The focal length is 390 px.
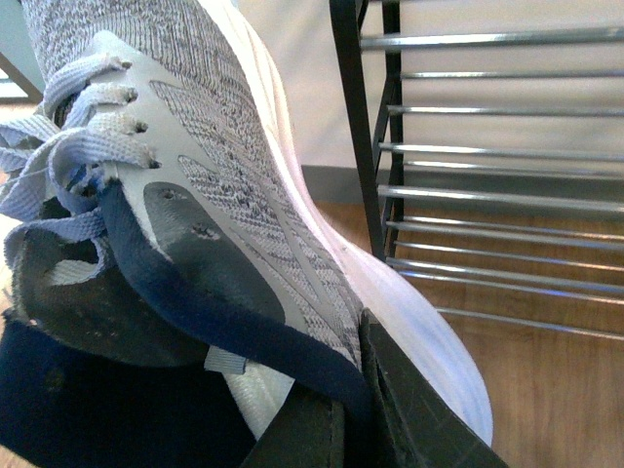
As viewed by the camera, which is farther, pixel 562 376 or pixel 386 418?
pixel 562 376

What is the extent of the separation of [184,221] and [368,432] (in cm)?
5.3

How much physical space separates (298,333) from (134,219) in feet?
0.121

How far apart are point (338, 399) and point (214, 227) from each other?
40 mm

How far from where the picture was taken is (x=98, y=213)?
83 mm

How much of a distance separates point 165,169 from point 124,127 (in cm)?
1.2

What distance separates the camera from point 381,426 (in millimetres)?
69

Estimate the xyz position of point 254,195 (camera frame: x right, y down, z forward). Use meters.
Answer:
(-0.014, -0.011, 0.096)

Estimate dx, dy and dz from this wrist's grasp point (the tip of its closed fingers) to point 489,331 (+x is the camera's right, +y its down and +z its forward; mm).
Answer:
(269, 122, 501)

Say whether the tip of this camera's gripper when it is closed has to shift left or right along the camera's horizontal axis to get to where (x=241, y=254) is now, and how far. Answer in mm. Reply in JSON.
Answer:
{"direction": "left", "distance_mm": 23}

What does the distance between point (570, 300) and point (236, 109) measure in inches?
25.66

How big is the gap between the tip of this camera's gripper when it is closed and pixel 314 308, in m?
0.024

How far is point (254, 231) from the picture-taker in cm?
8.7

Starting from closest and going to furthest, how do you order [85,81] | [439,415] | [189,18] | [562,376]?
[439,415], [85,81], [189,18], [562,376]

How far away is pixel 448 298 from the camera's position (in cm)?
63.1

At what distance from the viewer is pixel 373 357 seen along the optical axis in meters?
0.077

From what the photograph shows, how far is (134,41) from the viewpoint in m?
0.114

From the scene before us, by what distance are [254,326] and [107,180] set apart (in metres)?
0.040

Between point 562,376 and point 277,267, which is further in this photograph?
point 562,376

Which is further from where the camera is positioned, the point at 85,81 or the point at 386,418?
the point at 85,81

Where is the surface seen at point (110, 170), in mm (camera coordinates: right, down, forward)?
(-39, -14, 75)

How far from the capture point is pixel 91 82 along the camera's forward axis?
9.7 centimetres

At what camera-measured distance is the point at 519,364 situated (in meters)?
0.572

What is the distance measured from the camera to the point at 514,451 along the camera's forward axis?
0.517 metres

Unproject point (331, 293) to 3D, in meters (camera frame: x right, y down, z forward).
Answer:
(0.005, 0.013, 0.090)

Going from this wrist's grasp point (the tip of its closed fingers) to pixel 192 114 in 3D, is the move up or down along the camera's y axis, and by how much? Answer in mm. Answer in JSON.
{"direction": "up", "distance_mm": 54}

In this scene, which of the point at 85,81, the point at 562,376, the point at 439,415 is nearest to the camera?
the point at 439,415
